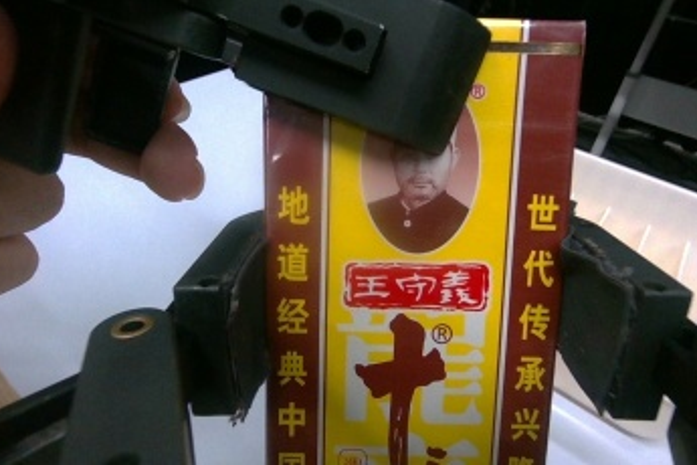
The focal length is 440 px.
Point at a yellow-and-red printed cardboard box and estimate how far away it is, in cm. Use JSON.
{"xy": [415, 237], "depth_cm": 8.2}
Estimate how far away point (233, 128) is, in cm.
49.5
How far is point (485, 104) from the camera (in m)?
0.078
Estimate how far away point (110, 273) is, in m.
0.317
